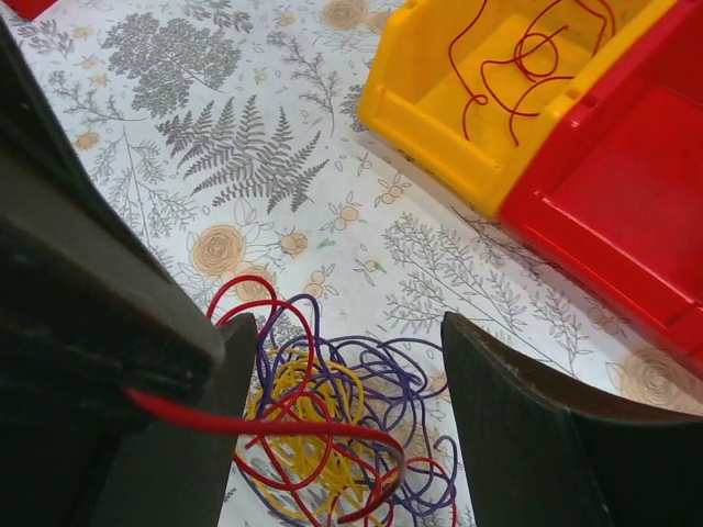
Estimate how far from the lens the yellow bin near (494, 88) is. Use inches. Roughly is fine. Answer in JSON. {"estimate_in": 13}
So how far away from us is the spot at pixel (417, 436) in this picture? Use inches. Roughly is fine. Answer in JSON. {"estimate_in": 10}
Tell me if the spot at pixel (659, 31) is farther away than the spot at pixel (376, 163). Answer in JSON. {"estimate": false}
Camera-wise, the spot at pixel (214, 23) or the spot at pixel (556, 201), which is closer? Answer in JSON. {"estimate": "spot at pixel (556, 201)"}
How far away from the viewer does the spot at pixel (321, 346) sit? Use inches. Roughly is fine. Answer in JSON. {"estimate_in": 11}
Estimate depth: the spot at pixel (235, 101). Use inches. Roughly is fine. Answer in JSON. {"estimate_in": 14}
